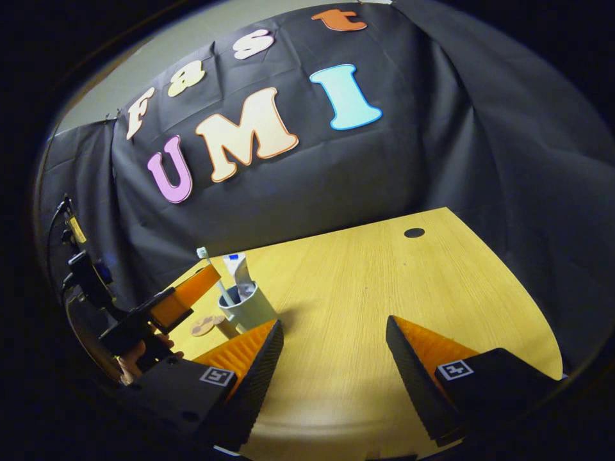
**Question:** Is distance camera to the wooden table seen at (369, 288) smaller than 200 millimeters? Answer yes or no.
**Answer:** No.

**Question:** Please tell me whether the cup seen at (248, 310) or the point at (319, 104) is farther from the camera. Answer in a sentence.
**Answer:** When the cup seen at (248, 310) and the point at (319, 104) are compared by camera distance, the farther is the point at (319, 104).

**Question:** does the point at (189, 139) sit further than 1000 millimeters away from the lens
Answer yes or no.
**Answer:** No.

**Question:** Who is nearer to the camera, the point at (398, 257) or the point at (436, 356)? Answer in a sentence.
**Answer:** In the comparison between the point at (398, 257) and the point at (436, 356), the closer to the camera is the point at (436, 356).

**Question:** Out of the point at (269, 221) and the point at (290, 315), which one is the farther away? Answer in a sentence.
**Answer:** Of the pair the point at (269, 221) and the point at (290, 315), the one farther out is the point at (269, 221).

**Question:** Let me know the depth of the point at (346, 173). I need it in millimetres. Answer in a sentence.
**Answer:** The estimated depth of the point at (346, 173) from the camera is 633 millimeters.

